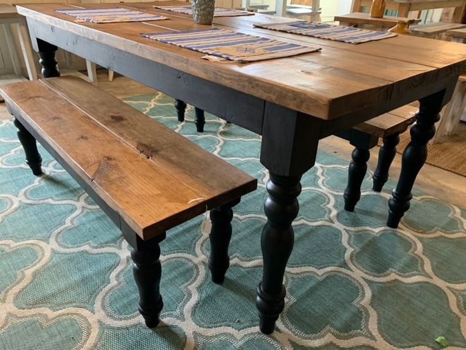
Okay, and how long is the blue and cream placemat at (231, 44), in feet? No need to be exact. 2 feet.
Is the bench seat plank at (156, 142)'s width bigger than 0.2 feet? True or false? True.
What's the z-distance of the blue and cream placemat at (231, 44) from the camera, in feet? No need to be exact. 6 feet.
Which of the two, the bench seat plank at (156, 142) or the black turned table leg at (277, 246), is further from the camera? The bench seat plank.
